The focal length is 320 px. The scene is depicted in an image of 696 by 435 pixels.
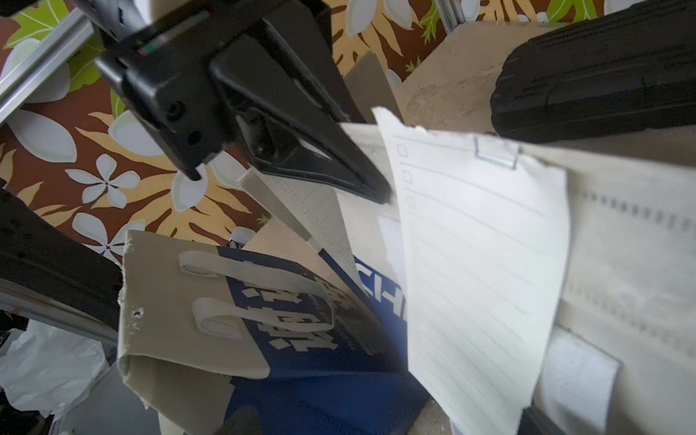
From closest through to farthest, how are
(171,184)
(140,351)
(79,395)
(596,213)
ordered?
1. (596,213)
2. (140,351)
3. (171,184)
4. (79,395)

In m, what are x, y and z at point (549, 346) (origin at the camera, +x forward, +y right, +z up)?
(0.079, 0.055, -0.033)

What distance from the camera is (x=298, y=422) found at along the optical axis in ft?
0.790

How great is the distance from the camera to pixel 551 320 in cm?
7.5

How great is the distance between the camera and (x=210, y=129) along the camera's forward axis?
164 millimetres

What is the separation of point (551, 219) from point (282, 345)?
0.214 metres

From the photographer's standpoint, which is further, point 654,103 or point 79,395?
point 79,395

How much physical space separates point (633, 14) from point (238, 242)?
80.1 centimetres

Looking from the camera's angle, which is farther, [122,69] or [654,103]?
[654,103]

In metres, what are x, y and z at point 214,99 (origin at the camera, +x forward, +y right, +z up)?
(0.145, -0.054, 0.045)

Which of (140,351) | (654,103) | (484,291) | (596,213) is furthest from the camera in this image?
(654,103)

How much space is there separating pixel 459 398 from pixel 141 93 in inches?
6.81

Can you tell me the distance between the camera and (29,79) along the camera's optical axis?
1.790ft

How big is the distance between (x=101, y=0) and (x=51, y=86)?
1.773 ft

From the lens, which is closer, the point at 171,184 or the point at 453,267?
the point at 453,267

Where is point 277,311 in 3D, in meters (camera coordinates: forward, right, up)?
(0.292, -0.062, -0.080)

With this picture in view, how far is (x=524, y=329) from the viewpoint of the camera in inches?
3.33

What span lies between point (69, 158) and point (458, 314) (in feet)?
2.417

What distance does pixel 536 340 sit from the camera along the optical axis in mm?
82

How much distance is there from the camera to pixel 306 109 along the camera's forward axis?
13.5cm

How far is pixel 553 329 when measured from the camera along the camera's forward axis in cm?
7.6

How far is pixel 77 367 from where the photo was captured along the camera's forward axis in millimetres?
748

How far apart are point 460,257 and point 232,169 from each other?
2.318 feet
